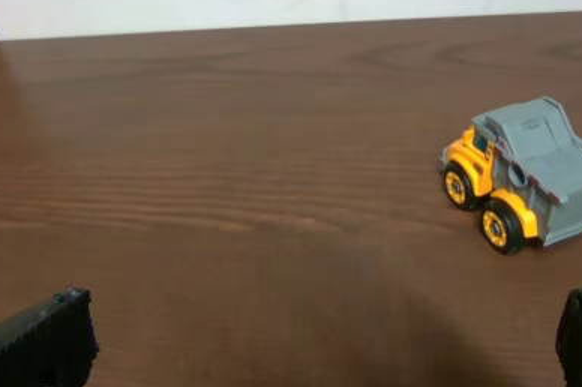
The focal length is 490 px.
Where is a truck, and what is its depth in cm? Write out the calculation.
Location: (527, 174)
Edges: (481, 229), (574, 133)
Size in the image = √((574 - 481)² + (229 - 133)²) = 134 px
Real size ≈ 7.9 cm
Distance = focal length × real size / size in the image = 490 × 7.9 / 134 = 28.9 cm
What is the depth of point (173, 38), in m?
0.626
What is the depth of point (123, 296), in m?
0.301
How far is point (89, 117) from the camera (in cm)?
48.4
